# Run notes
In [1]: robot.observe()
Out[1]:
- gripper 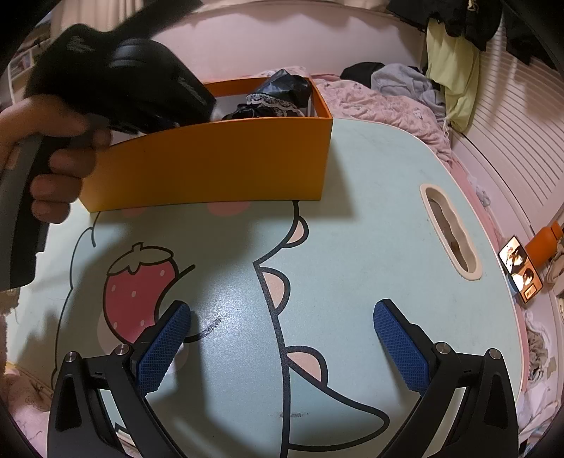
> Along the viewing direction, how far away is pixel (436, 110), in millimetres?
654 mm.
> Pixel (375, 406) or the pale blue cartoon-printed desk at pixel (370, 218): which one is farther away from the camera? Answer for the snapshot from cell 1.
The pale blue cartoon-printed desk at pixel (370, 218).
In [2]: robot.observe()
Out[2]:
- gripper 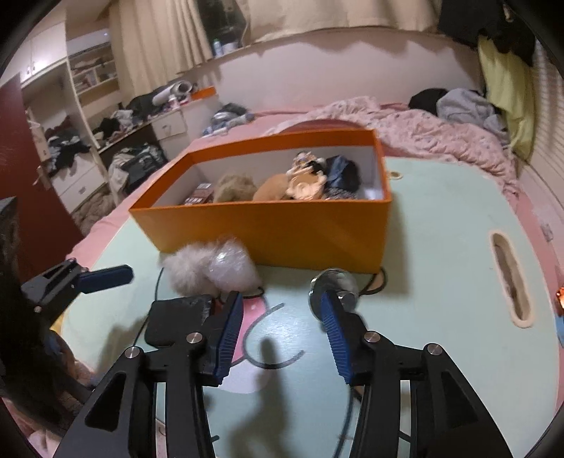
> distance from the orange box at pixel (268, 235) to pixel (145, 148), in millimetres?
1911 mm.
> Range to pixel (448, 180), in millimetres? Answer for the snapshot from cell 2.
207 mm.
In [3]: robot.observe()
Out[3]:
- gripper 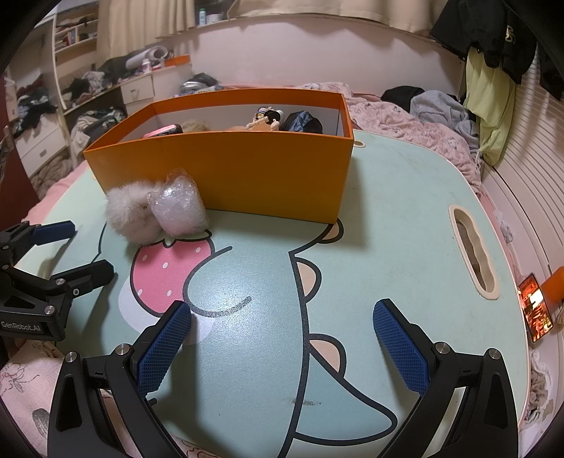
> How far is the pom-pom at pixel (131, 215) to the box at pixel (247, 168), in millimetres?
82 mm.
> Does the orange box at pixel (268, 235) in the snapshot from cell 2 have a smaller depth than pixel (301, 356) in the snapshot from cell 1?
No.
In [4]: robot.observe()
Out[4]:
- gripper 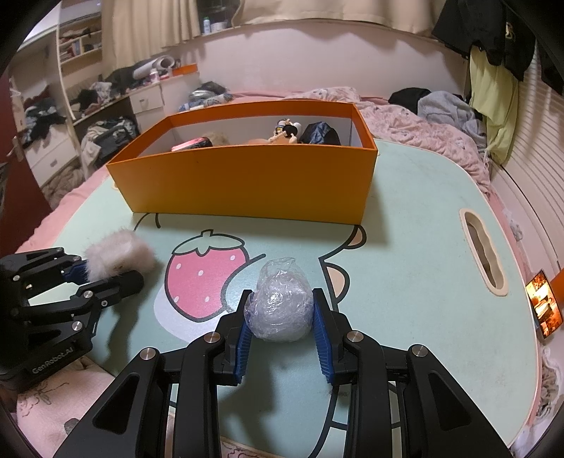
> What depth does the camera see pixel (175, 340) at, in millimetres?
114 mm.
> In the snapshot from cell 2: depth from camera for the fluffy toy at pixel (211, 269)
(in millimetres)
146 mm.
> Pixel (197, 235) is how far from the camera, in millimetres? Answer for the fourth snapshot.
173 mm.
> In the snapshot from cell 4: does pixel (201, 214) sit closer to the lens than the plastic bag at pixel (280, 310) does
No.
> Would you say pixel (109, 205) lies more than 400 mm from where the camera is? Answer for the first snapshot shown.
No.
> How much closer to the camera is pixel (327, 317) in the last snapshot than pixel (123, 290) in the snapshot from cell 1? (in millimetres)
30 mm.
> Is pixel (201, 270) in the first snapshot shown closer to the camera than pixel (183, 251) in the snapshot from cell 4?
Yes.
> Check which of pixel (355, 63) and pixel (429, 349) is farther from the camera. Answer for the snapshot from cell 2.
Pixel (355, 63).
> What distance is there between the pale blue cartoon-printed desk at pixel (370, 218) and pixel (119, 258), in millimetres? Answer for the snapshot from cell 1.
196 mm.
